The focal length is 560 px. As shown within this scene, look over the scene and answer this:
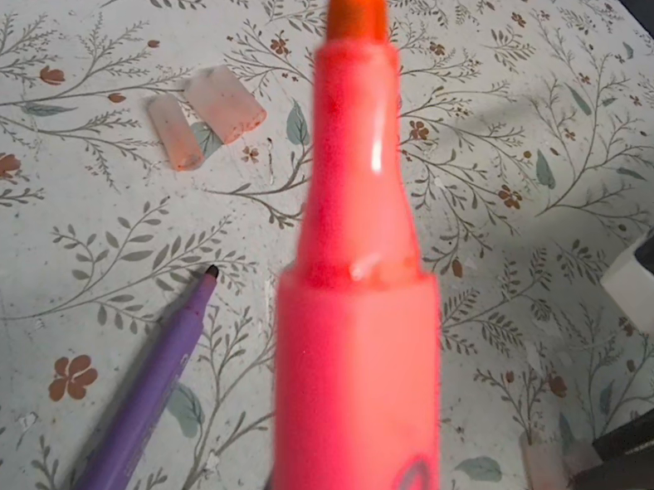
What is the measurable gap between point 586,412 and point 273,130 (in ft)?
0.752

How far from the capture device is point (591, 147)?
0.443 meters

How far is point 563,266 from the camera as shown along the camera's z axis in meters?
0.367

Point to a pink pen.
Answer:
(353, 342)

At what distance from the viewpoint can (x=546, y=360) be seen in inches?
12.88

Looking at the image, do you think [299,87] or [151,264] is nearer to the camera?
[151,264]

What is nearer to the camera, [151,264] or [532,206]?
[151,264]

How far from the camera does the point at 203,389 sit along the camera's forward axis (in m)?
0.245

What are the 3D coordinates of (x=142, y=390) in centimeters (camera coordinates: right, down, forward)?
(-6.9, 4.9, 22.3)

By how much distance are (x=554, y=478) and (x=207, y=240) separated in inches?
8.06

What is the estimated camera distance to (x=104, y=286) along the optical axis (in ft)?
0.805

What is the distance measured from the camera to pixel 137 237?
0.853ft

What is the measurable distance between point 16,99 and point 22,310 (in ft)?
0.321

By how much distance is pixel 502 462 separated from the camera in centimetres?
28.9

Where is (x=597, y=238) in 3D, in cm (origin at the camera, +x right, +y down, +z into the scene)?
(19.3, -0.6, 39.5)

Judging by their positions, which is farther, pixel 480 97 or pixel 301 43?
pixel 480 97

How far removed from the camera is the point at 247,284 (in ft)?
0.894

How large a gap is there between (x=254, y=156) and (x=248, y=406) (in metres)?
0.122
